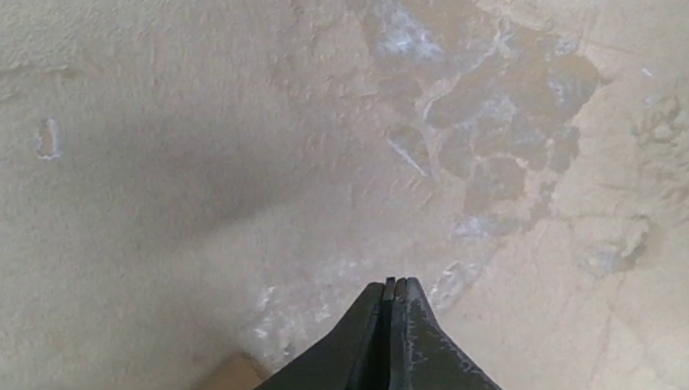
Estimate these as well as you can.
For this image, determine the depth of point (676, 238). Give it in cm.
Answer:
Roughly 27.1 cm.
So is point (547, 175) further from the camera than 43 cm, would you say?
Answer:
nope
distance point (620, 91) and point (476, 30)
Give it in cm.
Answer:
Straight line: 7.9 cm.
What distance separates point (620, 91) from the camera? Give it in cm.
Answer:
Somewhere near 23.8 cm.
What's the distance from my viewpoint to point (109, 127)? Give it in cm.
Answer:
Depth: 16.1 cm.
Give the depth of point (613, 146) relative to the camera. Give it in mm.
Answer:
About 242 mm.
